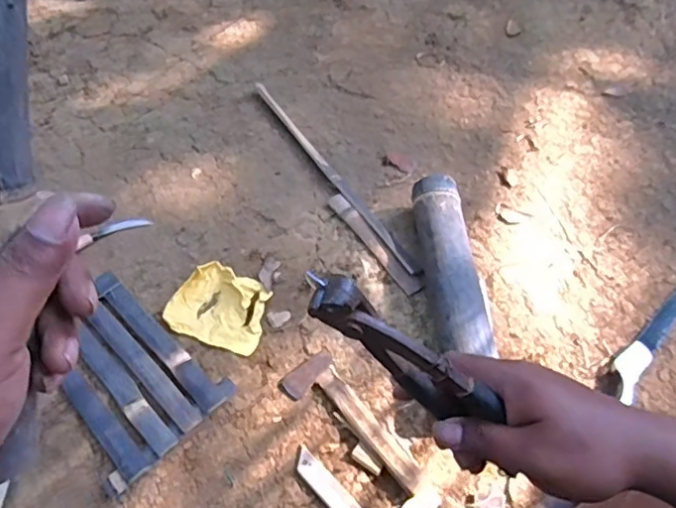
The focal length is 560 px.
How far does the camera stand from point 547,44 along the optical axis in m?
1.607

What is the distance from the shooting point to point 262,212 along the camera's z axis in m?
1.157

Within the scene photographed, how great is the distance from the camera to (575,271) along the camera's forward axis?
3.564ft

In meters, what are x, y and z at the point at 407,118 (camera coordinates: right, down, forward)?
(0.171, -0.331, 1.361)

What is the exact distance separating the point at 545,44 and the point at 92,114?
1.251 m

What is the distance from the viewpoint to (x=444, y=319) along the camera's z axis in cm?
92.2

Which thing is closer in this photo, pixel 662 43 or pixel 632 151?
pixel 632 151

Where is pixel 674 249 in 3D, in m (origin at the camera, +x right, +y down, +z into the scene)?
(0.682, -0.009, 1.128)

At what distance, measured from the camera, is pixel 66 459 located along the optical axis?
2.770 ft

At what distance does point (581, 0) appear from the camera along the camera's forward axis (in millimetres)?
1758

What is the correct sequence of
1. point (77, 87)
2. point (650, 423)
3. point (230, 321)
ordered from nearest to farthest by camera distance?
point (650, 423)
point (230, 321)
point (77, 87)

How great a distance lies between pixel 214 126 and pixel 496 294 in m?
0.755

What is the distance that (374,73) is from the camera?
4.822ft

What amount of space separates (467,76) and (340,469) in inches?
42.75

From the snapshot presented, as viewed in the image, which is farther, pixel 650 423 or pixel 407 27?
pixel 407 27

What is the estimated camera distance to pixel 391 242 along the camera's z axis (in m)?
1.097

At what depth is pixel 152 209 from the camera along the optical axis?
3.790 ft

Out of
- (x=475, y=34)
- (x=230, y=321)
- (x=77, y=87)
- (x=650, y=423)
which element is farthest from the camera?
(x=475, y=34)

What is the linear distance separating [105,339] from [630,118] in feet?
4.307

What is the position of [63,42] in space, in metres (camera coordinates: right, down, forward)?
(-0.779, -0.602, 1.582)

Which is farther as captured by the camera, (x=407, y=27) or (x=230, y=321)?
(x=407, y=27)

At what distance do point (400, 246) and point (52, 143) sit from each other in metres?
0.840

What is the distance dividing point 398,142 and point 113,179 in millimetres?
648
